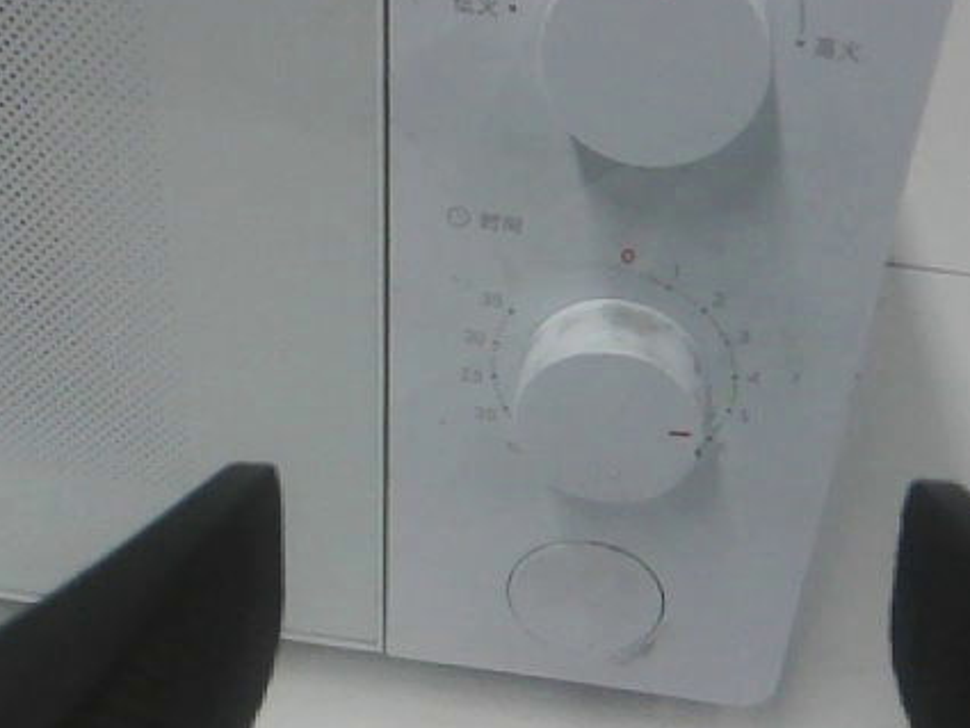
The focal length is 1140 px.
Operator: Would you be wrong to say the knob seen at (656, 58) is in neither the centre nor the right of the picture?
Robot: yes
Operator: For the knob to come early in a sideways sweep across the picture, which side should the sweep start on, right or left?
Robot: right
